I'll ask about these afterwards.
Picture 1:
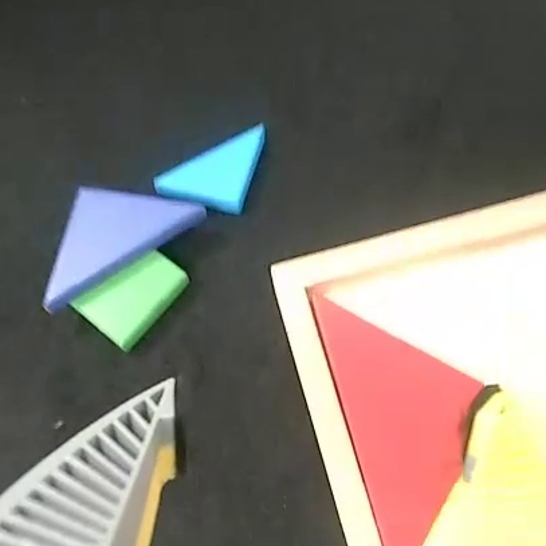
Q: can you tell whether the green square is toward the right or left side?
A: left
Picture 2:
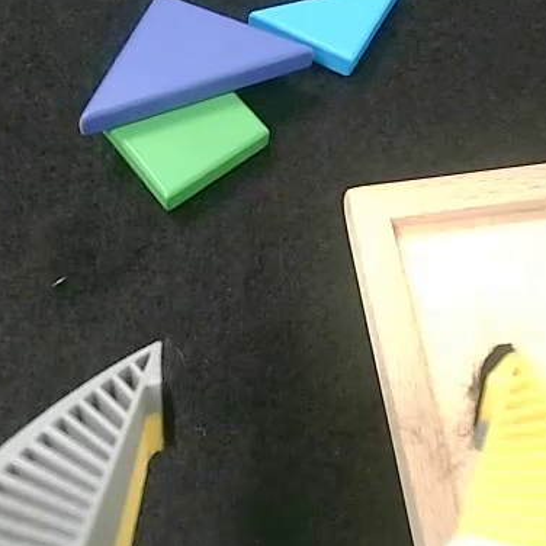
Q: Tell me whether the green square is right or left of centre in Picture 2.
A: left
